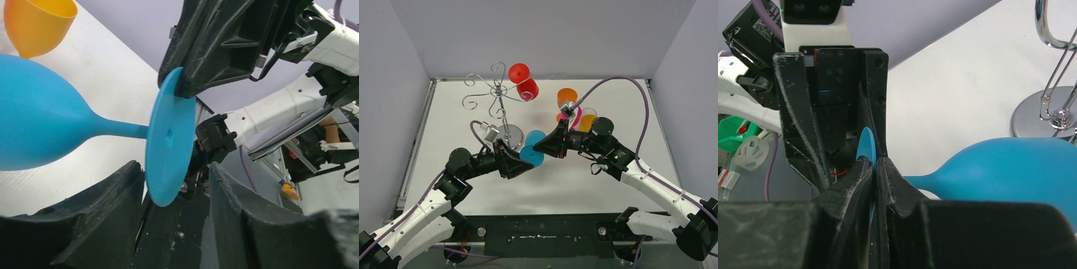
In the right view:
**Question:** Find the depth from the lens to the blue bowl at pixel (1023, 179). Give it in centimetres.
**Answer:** 16.2 cm

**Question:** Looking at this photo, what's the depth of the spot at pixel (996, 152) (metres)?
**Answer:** 0.174 m

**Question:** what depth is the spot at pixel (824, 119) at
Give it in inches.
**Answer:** 8.6 in

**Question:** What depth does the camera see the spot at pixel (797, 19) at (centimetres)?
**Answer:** 18.0 cm

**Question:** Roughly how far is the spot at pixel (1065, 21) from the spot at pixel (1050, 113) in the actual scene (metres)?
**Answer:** 0.239 m

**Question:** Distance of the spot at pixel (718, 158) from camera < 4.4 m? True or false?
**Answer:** true

